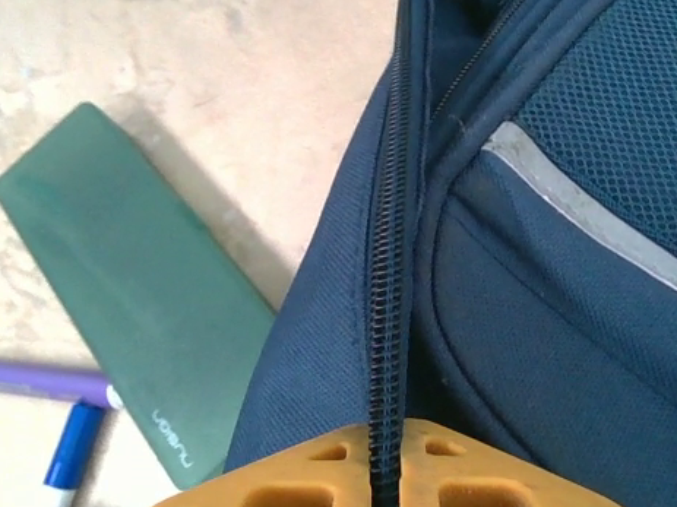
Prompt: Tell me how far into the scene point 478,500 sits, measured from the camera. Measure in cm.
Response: 7.2

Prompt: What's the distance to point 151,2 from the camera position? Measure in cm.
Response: 35.7

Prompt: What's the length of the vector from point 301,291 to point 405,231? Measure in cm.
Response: 3.2

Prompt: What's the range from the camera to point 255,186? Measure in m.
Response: 0.286

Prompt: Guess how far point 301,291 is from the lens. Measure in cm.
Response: 11.8

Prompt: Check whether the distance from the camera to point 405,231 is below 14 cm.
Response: Yes

